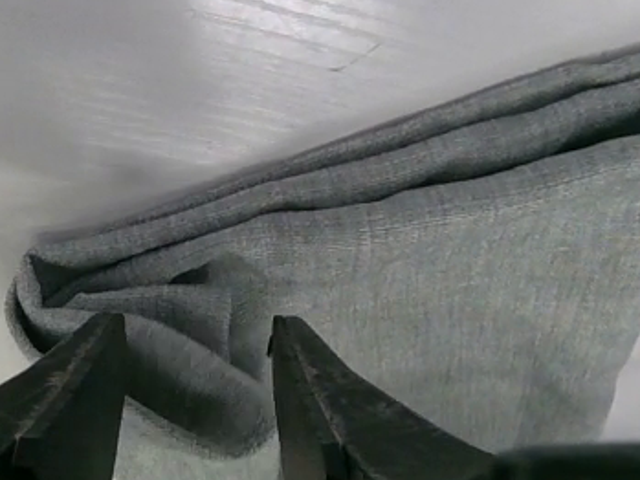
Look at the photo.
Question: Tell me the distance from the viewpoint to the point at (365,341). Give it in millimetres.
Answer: 244 mm

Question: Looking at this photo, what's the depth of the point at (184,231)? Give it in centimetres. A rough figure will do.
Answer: 18 cm

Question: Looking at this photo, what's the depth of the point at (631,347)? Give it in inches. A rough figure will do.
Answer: 11 in

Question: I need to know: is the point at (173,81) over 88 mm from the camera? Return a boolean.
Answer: True

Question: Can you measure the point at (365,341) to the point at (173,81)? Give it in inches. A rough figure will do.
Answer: 5 in

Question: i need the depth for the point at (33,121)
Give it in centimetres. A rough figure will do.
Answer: 15 cm

